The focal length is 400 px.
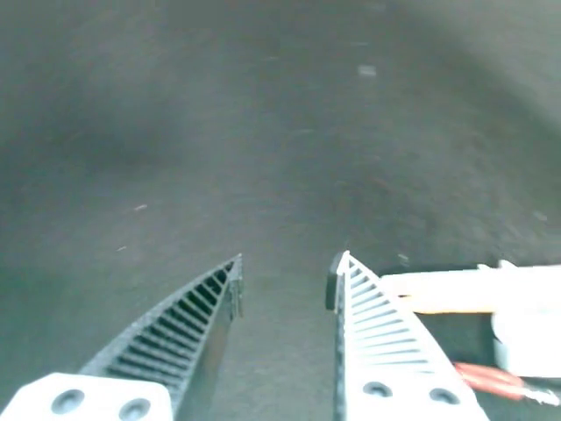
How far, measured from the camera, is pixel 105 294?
238mm

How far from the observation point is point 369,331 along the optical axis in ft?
0.311

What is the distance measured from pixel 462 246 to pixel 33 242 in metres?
0.257

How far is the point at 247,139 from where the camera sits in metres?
0.244

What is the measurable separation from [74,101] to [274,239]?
149mm

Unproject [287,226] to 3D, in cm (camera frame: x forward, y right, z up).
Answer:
(24.0, 0.9, -1.3)

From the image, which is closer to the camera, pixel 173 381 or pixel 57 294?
pixel 173 381

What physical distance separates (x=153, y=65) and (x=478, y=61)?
0.200 m

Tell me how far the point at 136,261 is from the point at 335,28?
0.614 ft

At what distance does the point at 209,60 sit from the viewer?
246mm

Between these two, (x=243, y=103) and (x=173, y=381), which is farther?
(x=243, y=103)

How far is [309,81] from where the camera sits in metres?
0.246

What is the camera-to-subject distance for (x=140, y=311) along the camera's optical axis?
0.777ft

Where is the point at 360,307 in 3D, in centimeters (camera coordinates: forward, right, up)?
(10.3, 2.3, -2.6)

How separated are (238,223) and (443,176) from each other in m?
0.127

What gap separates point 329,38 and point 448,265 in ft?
0.512

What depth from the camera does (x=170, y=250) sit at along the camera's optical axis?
23.9 cm

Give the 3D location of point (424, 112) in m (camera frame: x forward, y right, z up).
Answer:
(0.245, 0.094, 0.057)

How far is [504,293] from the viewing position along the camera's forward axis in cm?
22.8

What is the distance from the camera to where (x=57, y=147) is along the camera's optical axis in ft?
0.798
